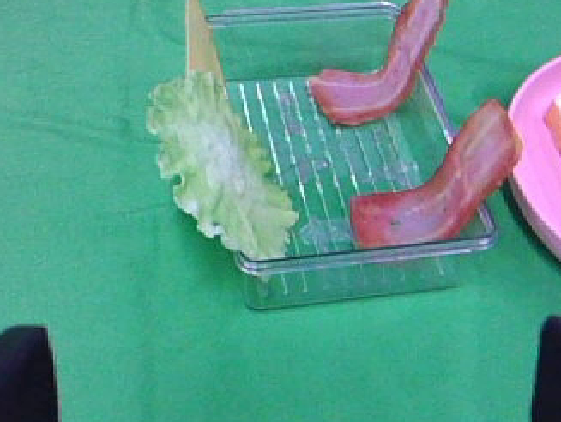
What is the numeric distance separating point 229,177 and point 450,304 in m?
0.138

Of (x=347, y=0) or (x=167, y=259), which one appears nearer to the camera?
(x=167, y=259)

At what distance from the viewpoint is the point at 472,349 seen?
441 millimetres

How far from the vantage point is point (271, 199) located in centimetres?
47.5

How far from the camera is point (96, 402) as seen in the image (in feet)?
1.339

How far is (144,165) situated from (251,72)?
10.2 centimetres

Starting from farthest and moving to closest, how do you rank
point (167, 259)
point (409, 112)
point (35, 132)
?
point (409, 112)
point (35, 132)
point (167, 259)

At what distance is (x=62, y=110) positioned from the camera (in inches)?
20.46

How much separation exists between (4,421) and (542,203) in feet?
1.435

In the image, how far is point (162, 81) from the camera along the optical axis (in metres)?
0.542

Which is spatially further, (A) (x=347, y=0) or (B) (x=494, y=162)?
(A) (x=347, y=0)

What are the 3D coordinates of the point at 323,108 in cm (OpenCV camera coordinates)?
(2.7, -6.5, 53.5)

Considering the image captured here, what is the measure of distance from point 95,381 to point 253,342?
7.9cm

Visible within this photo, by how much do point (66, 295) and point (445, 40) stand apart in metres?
0.316

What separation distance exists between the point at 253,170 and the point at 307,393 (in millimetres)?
126

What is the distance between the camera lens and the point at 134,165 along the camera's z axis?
497 millimetres

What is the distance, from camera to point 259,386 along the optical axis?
0.420 m

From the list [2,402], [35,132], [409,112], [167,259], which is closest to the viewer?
[2,402]

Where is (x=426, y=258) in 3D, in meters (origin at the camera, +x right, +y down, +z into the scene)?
(0.080, 0.026, 0.468)

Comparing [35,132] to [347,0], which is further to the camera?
[347,0]

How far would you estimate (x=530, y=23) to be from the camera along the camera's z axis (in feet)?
1.993

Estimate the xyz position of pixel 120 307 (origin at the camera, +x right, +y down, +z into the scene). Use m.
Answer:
(-0.082, 0.049, 0.439)

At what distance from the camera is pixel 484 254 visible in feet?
1.571
